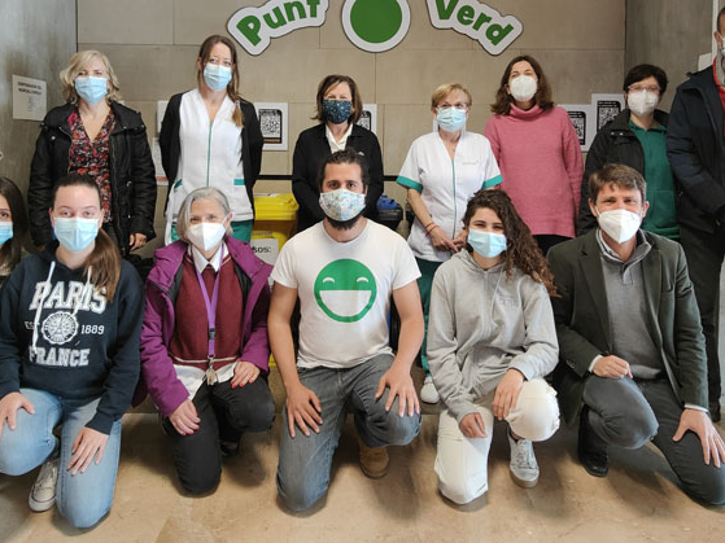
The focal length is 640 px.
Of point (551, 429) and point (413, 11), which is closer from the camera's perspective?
point (551, 429)

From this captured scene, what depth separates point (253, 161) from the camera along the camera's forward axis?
3.43 meters

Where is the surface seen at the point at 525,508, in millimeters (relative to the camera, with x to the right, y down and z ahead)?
(601, 874, 2411)

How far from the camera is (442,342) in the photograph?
2.62m

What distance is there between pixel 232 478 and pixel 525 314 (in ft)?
4.44

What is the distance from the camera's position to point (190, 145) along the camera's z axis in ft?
10.6

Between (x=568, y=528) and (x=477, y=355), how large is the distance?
72 cm

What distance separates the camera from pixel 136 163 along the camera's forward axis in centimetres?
326

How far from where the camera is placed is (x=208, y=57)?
3182 mm

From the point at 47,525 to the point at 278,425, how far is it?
109 cm

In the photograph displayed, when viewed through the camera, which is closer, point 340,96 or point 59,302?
point 59,302

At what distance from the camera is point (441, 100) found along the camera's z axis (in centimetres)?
333

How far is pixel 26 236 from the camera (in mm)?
2627

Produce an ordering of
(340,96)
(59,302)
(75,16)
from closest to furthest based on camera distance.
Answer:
(59,302)
(340,96)
(75,16)

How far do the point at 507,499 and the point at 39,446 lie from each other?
1.73 meters

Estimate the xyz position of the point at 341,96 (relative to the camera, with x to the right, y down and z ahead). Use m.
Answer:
(-0.11, -0.92, 3.34)

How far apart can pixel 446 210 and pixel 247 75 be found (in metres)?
2.21

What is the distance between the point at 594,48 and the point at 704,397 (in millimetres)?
3089

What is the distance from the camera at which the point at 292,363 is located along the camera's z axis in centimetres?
256

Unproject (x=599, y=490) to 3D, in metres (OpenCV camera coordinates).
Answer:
(0.92, 0.85, 2.55)

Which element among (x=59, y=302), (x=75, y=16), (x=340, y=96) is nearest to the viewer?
(x=59, y=302)

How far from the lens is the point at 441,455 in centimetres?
249
